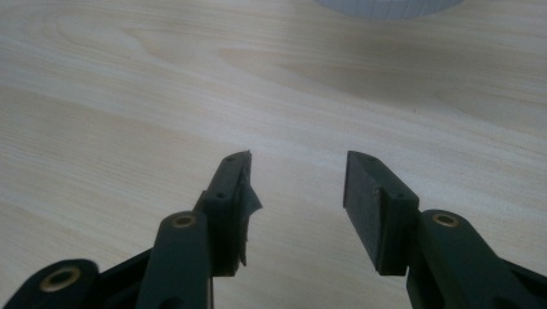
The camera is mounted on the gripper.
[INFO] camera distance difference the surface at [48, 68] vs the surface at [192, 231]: 152 mm
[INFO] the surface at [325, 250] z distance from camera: 154 mm
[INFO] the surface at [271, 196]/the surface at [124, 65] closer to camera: The surface at [271, 196]
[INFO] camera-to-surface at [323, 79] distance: 182 mm
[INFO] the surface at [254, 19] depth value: 201 mm
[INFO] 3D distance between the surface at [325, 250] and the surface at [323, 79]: 106 mm
